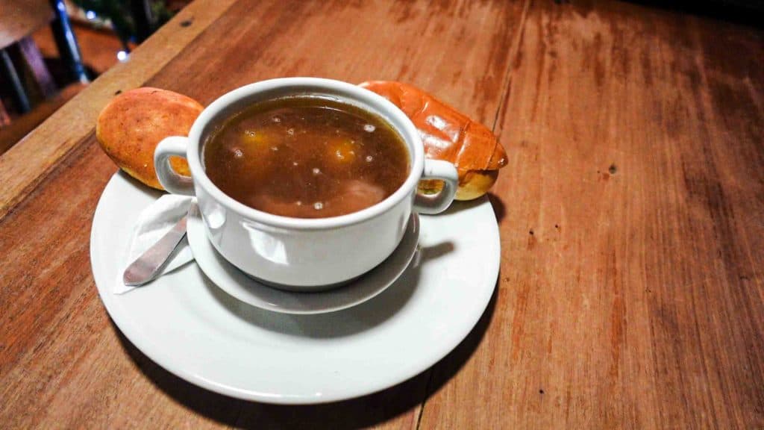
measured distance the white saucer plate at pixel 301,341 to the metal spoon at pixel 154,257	90 millimetres.
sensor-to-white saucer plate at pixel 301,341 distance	336 millimetres.
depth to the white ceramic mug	305 millimetres.
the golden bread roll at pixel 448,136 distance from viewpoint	429 millimetres.
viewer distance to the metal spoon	356 millimetres.
